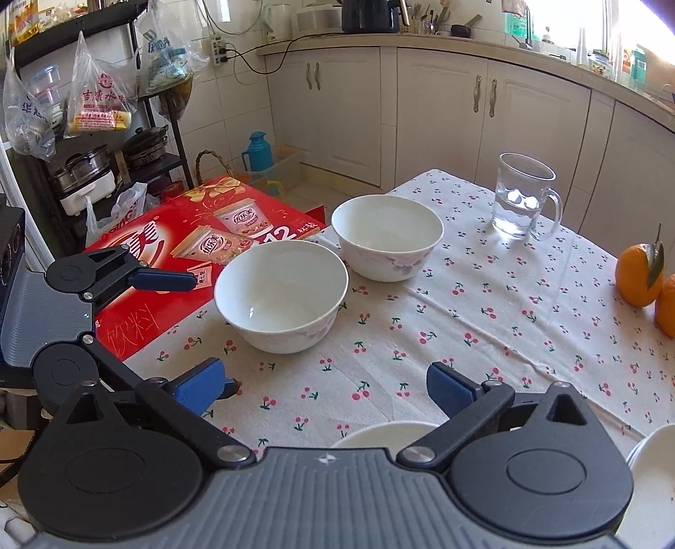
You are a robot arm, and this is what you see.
Between point (259, 99) and point (358, 391), the one lying at greater depth is point (259, 99).
Between point (190, 402) and point (226, 114), the one lying at greater depth is point (226, 114).
Between point (514, 303) and point (435, 38), the one lying at greater depth is point (435, 38).
Judging by eye, point (265, 372) is 24.7 centimeters from the camera.
As the crow flies, point (226, 114) to point (514, 303) is 166.2 centimeters.
The real-world distance between point (190, 402) and point (435, 38) is approximately 121.7 centimeters.
